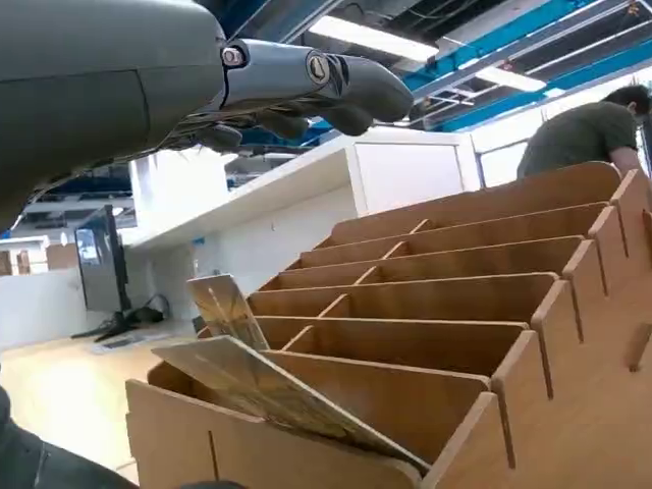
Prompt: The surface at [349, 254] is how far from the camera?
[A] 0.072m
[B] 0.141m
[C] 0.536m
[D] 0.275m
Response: [D] 0.275m

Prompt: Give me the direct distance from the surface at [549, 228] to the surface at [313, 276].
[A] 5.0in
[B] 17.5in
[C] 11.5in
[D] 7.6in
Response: [A] 5.0in

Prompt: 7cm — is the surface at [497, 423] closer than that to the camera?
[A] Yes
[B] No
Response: [B] No

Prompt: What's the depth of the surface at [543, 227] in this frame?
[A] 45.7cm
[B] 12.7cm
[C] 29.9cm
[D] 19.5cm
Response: [D] 19.5cm

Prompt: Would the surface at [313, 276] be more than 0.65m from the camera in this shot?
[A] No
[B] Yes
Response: [A] No

